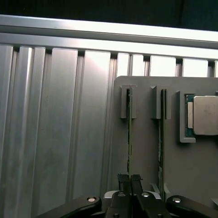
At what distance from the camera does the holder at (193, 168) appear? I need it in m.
Roughly 0.197 m.
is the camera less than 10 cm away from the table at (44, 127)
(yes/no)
no
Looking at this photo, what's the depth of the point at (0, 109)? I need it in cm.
It's 22.2 cm away.
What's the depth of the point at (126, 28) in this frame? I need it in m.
0.218 m.
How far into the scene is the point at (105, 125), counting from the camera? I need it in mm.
Around 214 mm.
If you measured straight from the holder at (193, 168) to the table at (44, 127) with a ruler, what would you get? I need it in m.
0.181 m
